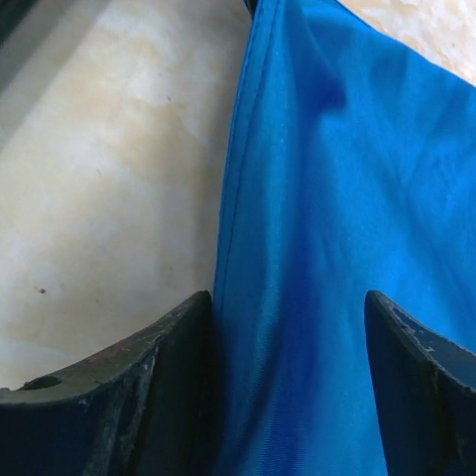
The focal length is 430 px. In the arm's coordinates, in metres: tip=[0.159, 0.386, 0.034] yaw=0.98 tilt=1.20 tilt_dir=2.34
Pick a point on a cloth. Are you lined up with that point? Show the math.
Cloth: at (397, 182)
Going straight down, the gripper lands at: (283, 301)
Gap right in the image ~ 0.064 m
Gap up in the image ~ 0.062 m
Image right, in the arm's axes = (cos(yaw), sin(yaw)) = (cos(0.98), sin(0.98)) = (0.557, 0.830)
Image up, in the arm's axes = (-sin(yaw), cos(yaw)) = (-0.830, 0.557)
Move = gap right * image right + gap up * image up = 0.064 * (0.557, 0.830) + 0.062 * (-0.830, 0.557) = (-0.016, 0.088) m
New position = tip + move = (0.159, 0.386) + (-0.016, 0.088) = (0.143, 0.474) m
Length of the move = sqrt((-0.016)**2 + 0.088**2) = 0.089 m
Lined up (within 0.02 m)? 0.089 >= 0.02, so no
